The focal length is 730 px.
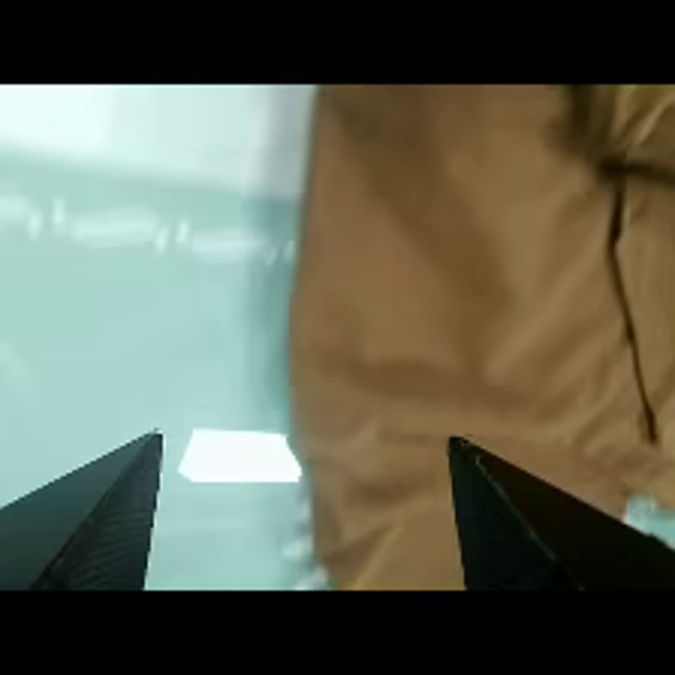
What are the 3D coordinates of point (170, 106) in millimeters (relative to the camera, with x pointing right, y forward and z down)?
(-39, 193, -65)

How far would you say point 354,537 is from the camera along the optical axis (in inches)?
12.05

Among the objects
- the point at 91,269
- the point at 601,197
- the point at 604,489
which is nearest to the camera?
the point at 91,269

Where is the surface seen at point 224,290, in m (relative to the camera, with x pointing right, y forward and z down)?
(-0.028, 0.225, -0.018)

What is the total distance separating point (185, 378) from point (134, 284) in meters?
0.037

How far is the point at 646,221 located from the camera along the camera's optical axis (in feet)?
0.973

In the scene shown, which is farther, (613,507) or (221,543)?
(613,507)

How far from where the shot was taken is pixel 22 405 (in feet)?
0.695

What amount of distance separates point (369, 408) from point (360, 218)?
77 millimetres

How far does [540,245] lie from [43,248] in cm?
18.0

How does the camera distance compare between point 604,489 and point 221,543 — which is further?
point 604,489

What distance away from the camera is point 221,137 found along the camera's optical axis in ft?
0.667

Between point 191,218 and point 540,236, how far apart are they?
0.453 ft

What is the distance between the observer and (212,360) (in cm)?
23.4

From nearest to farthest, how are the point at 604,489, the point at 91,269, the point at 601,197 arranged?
the point at 91,269 < the point at 601,197 < the point at 604,489

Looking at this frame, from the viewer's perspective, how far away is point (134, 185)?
0.651 ft

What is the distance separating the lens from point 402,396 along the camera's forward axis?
28.1cm

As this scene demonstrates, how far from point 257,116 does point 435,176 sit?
0.222 ft

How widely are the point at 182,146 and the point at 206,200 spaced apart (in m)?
0.017

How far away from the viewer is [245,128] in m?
0.205

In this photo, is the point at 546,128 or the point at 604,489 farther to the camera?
the point at 604,489

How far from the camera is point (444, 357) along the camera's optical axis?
0.282m

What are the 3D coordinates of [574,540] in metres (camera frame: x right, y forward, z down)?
(0.030, 0.082, 0.022)
